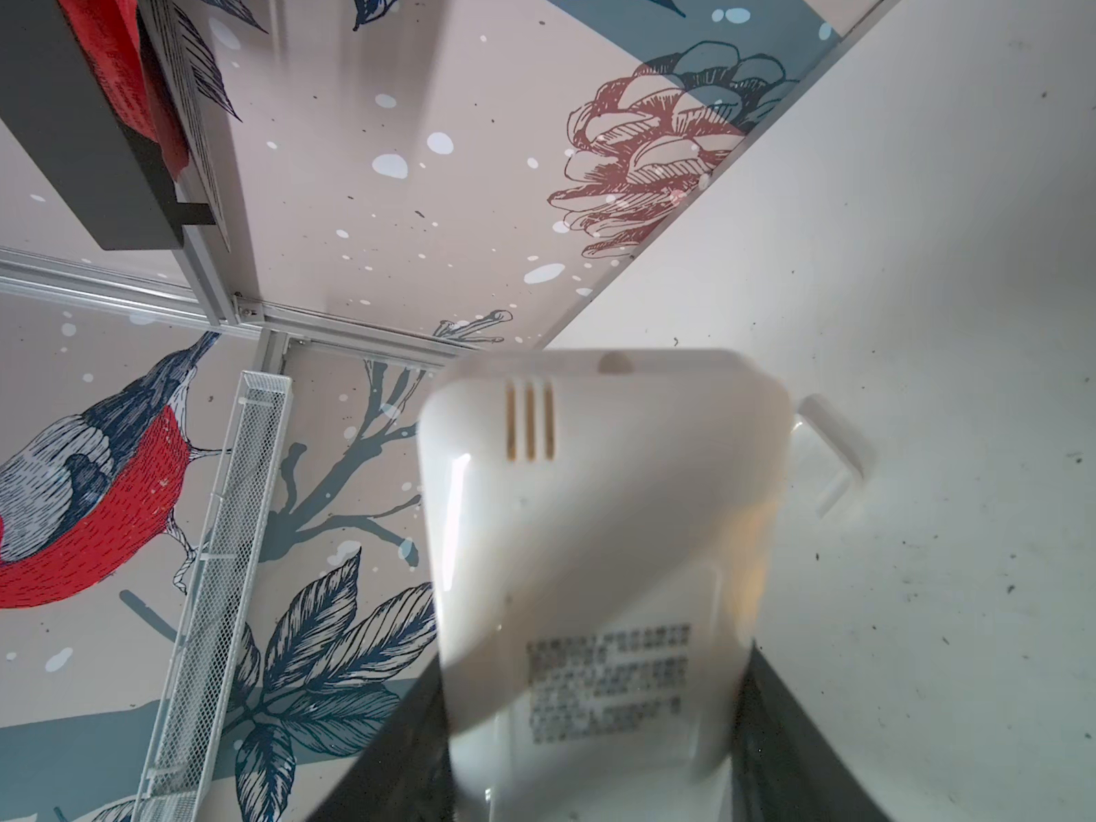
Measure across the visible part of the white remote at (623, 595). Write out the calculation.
Real size ≈ 7.3 cm
Endpoints: (599, 350), (643, 786)
Size in the image = √((643 − 599)² + (786 − 350)²) = 438 px
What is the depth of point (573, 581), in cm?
6.9
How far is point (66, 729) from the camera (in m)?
0.507
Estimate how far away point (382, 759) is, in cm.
6.5
